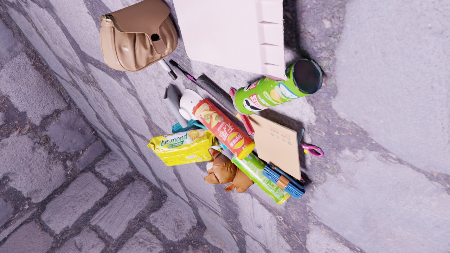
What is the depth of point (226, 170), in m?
1.053
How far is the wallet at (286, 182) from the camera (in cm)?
95.2
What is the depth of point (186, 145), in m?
1.159
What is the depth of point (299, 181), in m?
0.940
